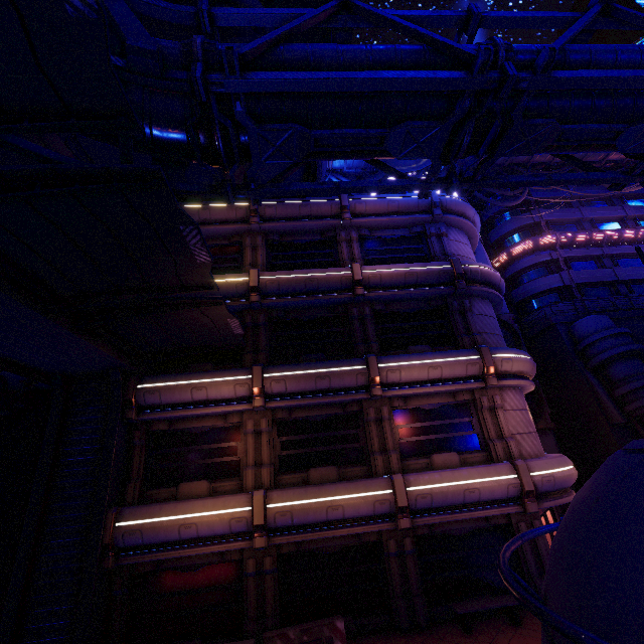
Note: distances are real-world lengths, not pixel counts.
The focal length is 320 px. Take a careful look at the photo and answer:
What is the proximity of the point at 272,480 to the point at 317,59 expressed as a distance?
41.5 feet

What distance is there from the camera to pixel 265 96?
6172 mm

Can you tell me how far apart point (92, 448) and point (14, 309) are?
255 inches

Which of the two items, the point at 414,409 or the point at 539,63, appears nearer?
the point at 539,63

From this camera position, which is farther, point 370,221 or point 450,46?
point 370,221

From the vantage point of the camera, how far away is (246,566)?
1120 cm

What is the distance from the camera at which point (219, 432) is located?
44.0 feet

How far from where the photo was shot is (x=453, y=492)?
38.5 ft

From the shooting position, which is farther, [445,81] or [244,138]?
[244,138]

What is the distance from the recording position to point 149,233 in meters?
6.83

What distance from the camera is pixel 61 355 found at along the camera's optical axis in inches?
416

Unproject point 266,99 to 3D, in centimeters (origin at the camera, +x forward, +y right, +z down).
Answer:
(615, -107, -426)

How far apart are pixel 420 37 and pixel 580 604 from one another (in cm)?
805

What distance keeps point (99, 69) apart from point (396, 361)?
1238 cm

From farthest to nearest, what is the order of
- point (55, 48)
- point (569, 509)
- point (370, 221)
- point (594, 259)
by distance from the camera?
point (594, 259), point (370, 221), point (569, 509), point (55, 48)

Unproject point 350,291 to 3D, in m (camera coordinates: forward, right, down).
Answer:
(15.54, 1.38, -1.48)

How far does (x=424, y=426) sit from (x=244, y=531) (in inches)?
320

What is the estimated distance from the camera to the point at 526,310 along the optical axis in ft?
107

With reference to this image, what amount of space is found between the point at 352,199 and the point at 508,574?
16567 millimetres

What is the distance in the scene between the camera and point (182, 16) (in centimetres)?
566

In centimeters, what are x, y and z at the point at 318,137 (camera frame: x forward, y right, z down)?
(604, -7, -347)

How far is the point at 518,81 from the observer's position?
5.36 meters

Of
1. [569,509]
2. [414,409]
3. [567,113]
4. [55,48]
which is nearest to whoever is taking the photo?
[55,48]
